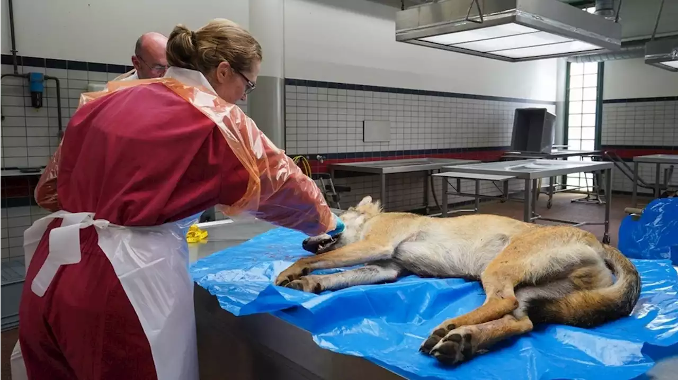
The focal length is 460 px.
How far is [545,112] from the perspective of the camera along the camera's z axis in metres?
7.20

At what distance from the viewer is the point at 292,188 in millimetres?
1405

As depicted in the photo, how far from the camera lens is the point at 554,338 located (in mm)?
1178

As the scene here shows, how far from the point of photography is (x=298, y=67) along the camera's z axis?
16.5 feet

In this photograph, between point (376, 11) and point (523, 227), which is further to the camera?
point (376, 11)

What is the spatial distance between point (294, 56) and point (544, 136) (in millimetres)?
4306

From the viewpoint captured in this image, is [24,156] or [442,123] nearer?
[24,156]

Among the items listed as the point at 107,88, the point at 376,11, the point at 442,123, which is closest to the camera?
the point at 107,88

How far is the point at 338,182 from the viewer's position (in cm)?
544

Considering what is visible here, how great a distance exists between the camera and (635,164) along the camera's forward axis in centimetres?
609

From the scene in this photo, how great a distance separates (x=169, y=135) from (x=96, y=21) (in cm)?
320

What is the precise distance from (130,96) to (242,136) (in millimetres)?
291

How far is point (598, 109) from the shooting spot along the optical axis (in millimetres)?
8773

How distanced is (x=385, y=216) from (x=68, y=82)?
9.54 ft

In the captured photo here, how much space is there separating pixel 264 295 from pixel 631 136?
357 inches

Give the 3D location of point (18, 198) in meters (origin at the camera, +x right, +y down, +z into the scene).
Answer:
(-2.37, 0.06, 3.43)

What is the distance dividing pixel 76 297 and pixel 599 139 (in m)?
9.63

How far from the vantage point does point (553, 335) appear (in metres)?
1.20

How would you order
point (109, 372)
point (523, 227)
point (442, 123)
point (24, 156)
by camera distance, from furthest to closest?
point (442, 123) → point (24, 156) → point (523, 227) → point (109, 372)

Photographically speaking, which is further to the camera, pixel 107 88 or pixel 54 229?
pixel 107 88

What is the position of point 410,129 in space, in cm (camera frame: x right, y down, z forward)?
(98, -83, 636)

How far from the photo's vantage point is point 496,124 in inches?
309

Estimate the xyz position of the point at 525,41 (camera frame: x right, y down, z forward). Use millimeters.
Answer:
(1278, -1021, 3168)
